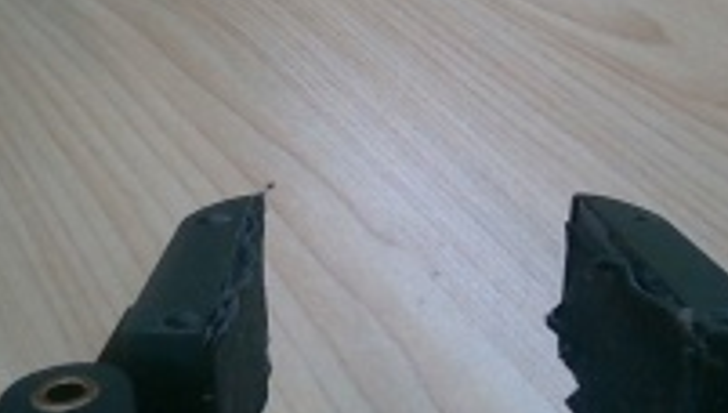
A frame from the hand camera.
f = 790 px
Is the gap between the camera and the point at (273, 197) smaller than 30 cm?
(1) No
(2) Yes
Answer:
2
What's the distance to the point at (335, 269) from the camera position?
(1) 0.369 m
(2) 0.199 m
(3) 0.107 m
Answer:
2
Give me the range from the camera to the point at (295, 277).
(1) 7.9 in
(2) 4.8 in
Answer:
1
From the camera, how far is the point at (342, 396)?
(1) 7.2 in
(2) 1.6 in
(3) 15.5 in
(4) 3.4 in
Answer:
1
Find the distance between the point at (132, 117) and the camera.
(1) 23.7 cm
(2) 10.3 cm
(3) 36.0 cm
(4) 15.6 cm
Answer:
1
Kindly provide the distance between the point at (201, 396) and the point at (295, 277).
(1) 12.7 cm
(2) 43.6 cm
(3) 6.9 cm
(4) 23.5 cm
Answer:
1
